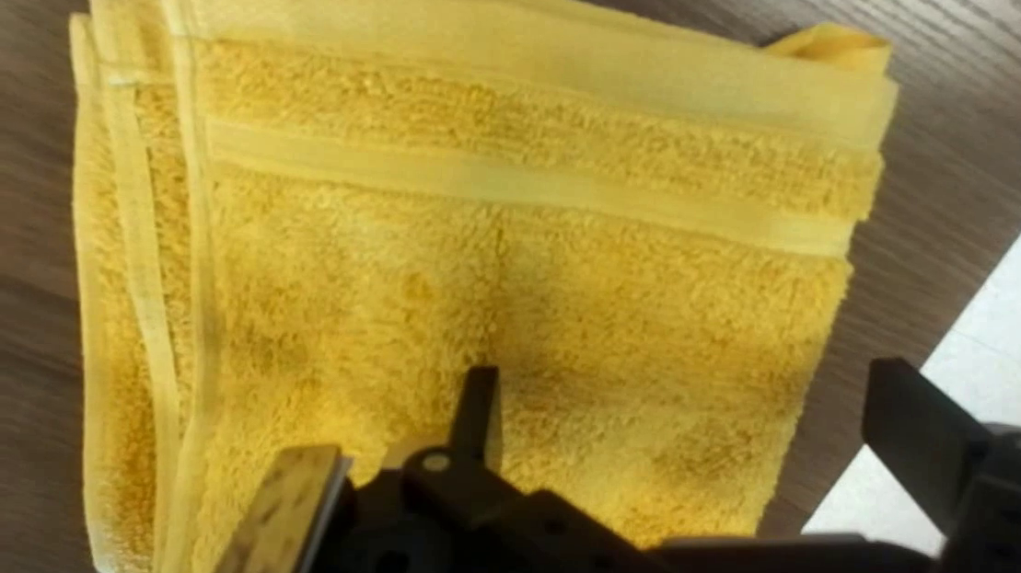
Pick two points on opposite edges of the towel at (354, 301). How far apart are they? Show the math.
Actual size ≈ 17.8 cm
Edge pixels: (81, 308), (845, 291)
Apparent size = √((845 − 81)² + (308 − 291)²) = 764 px
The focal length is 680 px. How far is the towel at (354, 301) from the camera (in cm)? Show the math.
Distance = focal length × actual size ÷ apparent size = 680 × 17.8 ÷ 764 = 15.8 cm
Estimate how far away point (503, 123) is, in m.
0.143
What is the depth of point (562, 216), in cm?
14.9
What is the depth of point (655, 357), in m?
0.158
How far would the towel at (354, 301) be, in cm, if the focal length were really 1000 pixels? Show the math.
Distance = focal length × actual size ÷ apparent size = 1000 × 17.8 ÷ 764 = 23.3 cm
